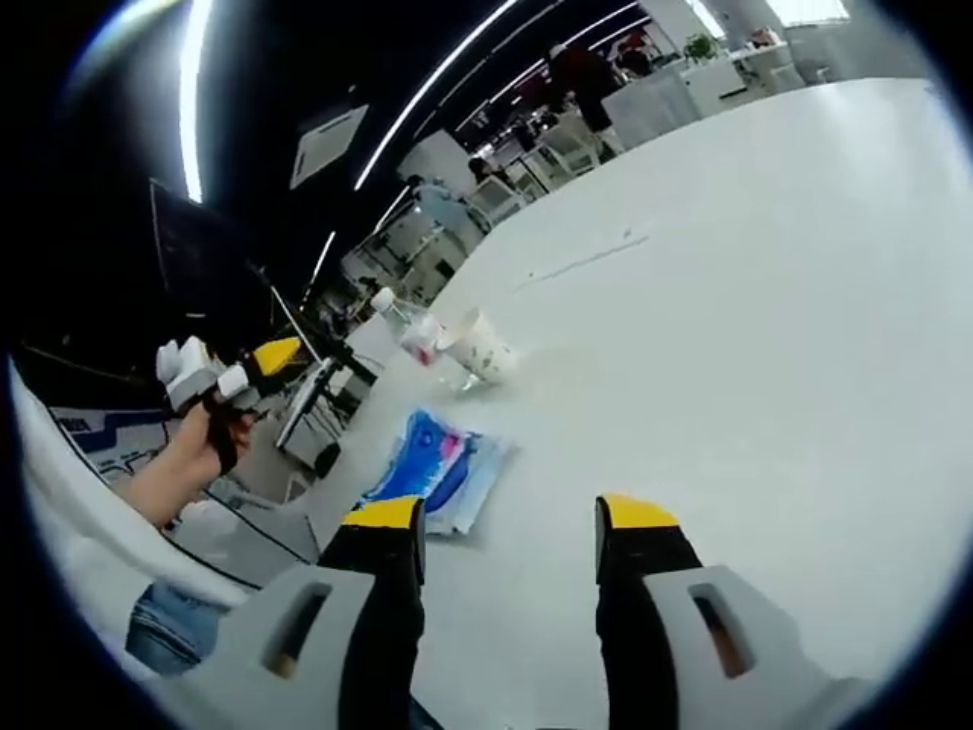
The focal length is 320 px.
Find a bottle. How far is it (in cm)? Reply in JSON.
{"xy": [414, 327], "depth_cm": 39.5}
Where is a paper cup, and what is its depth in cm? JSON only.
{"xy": [472, 342], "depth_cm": 36.2}
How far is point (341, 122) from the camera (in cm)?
237.3
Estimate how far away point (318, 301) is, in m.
5.174
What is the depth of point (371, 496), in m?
0.319
